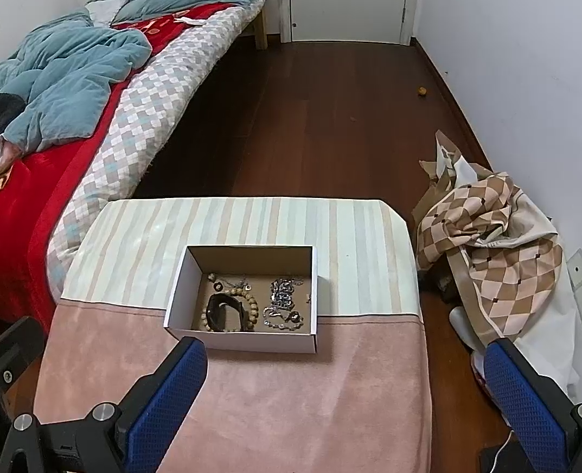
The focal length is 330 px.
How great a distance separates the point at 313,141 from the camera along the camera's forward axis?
137.4 centimetres

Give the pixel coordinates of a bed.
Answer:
[49,120]

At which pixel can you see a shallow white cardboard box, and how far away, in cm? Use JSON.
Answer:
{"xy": [244, 340], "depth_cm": 37.5}

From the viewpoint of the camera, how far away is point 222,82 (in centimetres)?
180.2

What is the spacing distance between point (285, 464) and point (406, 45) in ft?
8.290

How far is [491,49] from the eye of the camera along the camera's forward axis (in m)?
0.972

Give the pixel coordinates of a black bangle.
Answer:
(225, 310)

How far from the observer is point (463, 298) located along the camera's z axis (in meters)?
0.681

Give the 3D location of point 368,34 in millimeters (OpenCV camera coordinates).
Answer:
(491, -1446, 2026)

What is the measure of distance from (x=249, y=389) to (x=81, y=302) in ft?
1.073

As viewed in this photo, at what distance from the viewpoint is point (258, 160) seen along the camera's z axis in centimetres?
132.6

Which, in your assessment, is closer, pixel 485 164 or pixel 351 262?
pixel 351 262

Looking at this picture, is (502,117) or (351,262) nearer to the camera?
(351,262)

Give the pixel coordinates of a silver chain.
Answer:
(283, 294)

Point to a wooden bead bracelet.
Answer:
(254,305)

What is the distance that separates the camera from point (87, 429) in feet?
0.208

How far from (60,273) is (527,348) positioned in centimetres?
98.8

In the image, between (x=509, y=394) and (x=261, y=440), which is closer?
(x=509, y=394)

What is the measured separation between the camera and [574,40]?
505 millimetres

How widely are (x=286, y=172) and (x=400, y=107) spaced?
28.09 inches

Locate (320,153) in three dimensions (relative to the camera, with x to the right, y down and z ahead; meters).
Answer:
(0.115, -0.337, 1.325)

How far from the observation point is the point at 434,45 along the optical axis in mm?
1618
